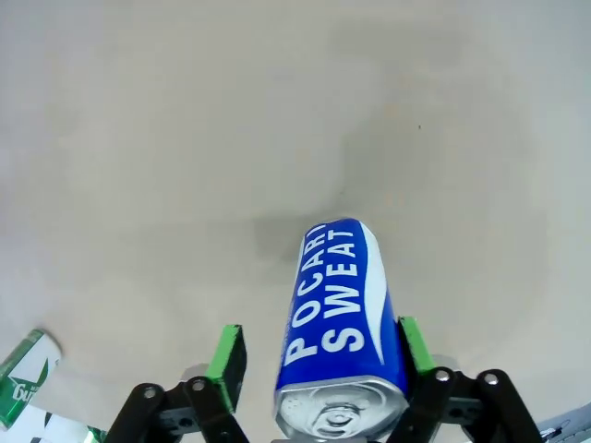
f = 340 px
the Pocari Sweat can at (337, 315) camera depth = 10.6 cm
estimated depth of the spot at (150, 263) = 22.9 cm
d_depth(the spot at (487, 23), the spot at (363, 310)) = 3.8 cm
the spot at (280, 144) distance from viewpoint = 18.8 cm
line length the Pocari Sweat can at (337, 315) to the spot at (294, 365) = 2.2 cm
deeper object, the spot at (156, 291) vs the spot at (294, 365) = the spot at (156, 291)
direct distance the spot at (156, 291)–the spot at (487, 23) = 29.0 cm
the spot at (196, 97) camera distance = 17.9 cm
